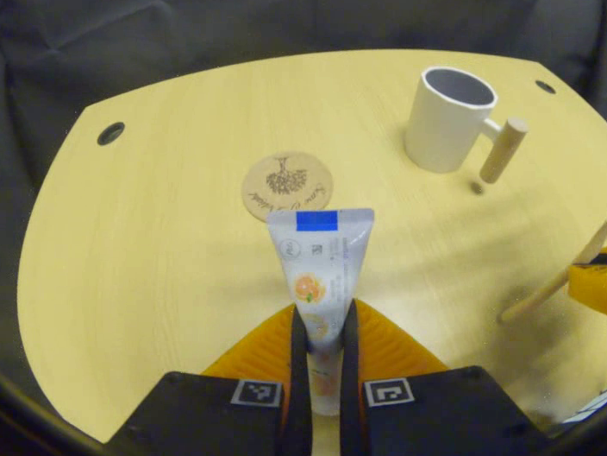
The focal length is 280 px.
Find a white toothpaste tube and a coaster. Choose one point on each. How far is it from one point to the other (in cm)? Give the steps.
White toothpaste tube: at (322, 237), depth ≈ 10.7 cm
Coaster: at (287, 183), depth ≈ 30.3 cm
Gap in the image plane ≈ 4.5 cm
Depth gap = 30.3 − 10.7 = 19.6 cm
Distance = √(gap in the image plane² + depth gap²) = √(4.5² + 19.6²) = 20.1 cm
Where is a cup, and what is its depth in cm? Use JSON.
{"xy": [444, 97], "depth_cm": 22.6}
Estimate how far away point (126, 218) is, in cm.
28.3
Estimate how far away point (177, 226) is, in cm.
27.7
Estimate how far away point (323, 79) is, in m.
0.432
